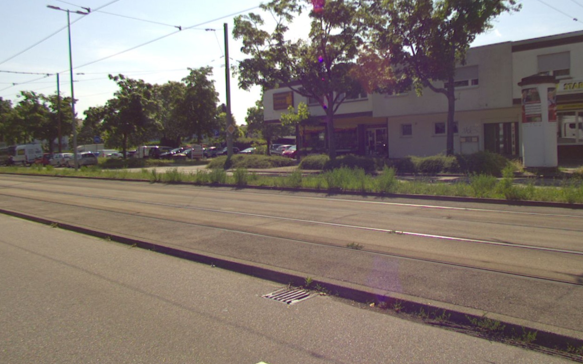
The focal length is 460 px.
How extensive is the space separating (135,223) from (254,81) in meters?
20.6

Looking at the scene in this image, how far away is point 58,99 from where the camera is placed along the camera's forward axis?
58.8 metres

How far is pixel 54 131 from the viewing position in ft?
201

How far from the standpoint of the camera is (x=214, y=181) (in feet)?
59.5

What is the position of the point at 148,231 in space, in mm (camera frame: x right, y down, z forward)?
(-2699, 908, 9173)

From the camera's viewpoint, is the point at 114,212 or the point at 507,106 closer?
the point at 114,212

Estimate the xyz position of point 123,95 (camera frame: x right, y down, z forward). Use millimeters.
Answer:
(-16929, -8597, 48019)

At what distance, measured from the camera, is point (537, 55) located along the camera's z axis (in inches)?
988

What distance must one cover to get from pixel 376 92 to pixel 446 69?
7213mm

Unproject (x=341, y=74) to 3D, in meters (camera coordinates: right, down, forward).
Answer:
(3.14, -6.47, 28.20)

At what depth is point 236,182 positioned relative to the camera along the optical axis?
57.1ft

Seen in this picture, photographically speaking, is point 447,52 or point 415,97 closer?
point 447,52

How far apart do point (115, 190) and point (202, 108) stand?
96.8 feet

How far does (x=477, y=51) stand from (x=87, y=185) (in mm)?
22941

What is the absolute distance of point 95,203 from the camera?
579 inches

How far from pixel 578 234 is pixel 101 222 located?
9233 millimetres

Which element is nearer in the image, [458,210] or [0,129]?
[458,210]

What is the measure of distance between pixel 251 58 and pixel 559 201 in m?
24.2

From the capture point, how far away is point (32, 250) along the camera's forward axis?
318 inches

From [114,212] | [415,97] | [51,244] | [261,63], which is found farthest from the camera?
[415,97]

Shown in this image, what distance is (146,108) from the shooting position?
44883 millimetres

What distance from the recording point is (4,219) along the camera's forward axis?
12.4 m

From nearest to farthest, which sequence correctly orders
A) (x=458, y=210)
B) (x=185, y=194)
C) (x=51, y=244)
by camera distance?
(x=51, y=244), (x=458, y=210), (x=185, y=194)
